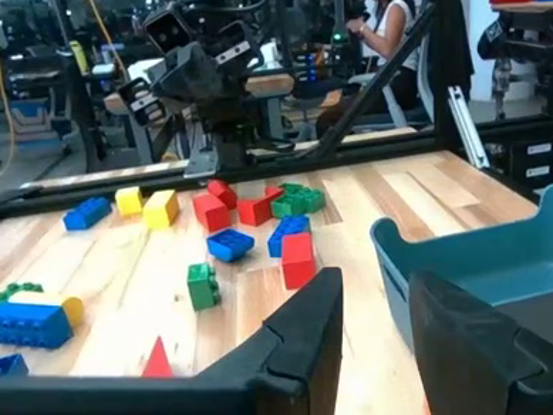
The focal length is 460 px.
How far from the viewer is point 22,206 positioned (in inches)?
25.21

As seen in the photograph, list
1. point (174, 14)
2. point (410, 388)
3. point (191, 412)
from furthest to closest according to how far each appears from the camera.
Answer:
point (174, 14)
point (410, 388)
point (191, 412)

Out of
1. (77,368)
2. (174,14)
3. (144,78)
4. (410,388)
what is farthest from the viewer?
(144,78)

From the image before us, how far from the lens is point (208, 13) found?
20.63 inches

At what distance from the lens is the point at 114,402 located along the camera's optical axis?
0.04 meters

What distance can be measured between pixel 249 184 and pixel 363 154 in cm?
16.1

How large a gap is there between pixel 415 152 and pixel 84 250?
1.411 feet

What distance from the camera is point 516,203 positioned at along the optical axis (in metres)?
0.45

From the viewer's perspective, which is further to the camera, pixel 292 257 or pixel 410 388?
pixel 292 257

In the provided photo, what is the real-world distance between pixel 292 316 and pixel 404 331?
10.07 inches

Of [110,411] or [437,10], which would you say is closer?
[110,411]

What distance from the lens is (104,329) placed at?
1.255 ft

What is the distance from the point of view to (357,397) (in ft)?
0.91

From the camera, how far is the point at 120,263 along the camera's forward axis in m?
0.47

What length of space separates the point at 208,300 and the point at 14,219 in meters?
0.36

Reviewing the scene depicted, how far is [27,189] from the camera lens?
697mm

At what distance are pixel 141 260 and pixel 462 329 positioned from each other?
1.422ft

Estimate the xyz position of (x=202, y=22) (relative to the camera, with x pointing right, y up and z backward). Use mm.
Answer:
(-80, 206, -527)

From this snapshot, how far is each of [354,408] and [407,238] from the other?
200 mm

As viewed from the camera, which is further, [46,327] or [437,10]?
[437,10]

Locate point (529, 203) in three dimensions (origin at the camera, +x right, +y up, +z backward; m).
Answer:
(0.262, 0.004, -0.447)

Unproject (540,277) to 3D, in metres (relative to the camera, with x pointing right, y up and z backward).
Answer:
(0.209, -0.056, -0.340)

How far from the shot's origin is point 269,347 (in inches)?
2.64
